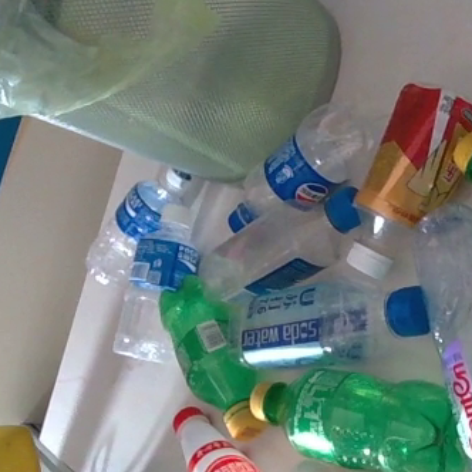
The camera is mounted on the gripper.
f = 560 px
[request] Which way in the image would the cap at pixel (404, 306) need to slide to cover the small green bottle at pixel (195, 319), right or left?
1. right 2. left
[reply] 2.
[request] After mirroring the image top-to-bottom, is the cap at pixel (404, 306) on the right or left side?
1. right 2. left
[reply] 1.
